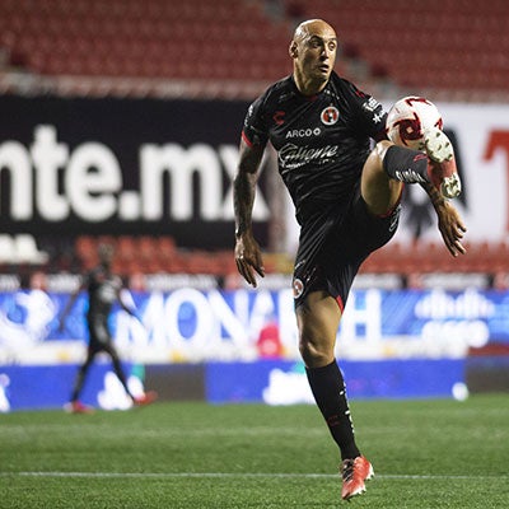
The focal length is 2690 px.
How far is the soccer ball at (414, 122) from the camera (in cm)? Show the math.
Edge pixels: (385, 123), (443, 123)
Actual size ≈ 26.5 cm
Size in the image = 443 − 385 = 58 px
Distance = focal length × actual size ÷ size in the image = 2690 × 26.5 ÷ 58 = 1229.1 cm
